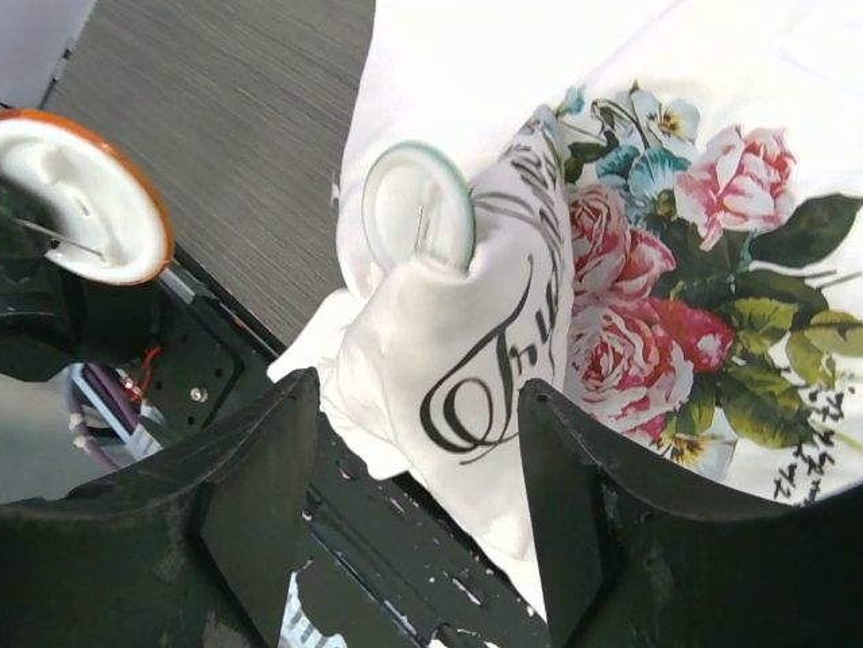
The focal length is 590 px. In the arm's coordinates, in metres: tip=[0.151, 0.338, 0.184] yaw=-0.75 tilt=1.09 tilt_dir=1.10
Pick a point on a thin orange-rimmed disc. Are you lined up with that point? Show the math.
Thin orange-rimmed disc: at (20, 114)
Where the gripper would land if lowered straight down: (482, 395)
Offset right in the image ≈ -0.046 m
Offset up in the image ≈ 0.051 m
Image right, in the arm's axes = (cos(yaw), sin(yaw)) = (cos(-0.75), sin(-0.75)) = (0.732, -0.682)
Image up, in the arm's axes = (-sin(yaw), cos(yaw)) = (0.682, 0.732)
Move = offset right * image right + offset up * image up = -0.046 * (0.732, -0.682) + 0.051 * (0.682, 0.732) = (0.001, 0.069) m
Goal = tip + move = (0.151, 0.338) + (0.001, 0.069) = (0.152, 0.407) m
Distance to move = sqrt(0.001^2 + 0.069^2) = 0.069 m
Lined up (within 0.02 m)? 0.069 >= 0.02, so no
